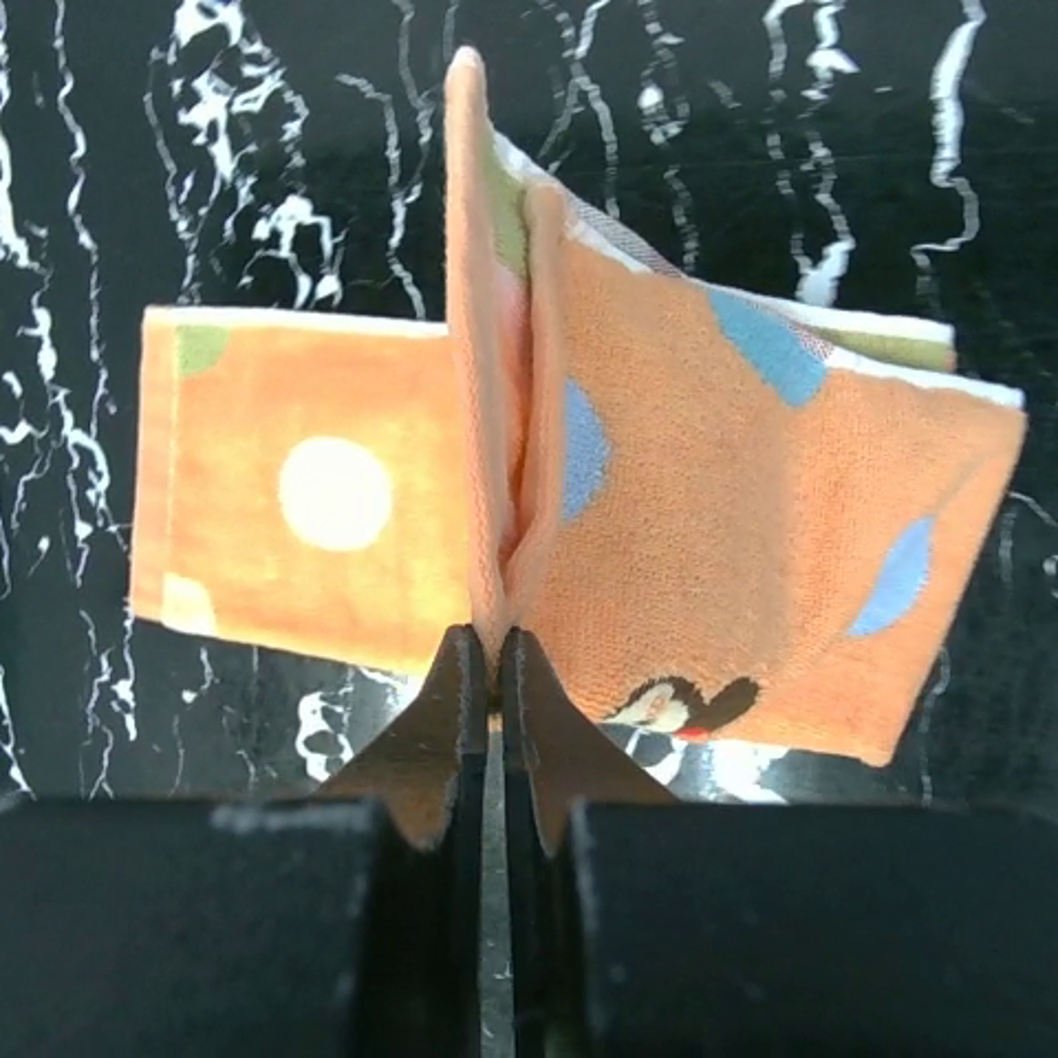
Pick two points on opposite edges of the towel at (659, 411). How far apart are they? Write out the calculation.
Actual size ≈ 28.6 cm
Endpoints: (172, 307), (1004, 486)
Size in pixels = sqrt((1004 - 172)^2 + (486 - 307)^2) = 851 px
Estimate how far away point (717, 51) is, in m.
0.28
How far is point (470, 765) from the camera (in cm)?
9.0
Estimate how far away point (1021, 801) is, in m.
0.29
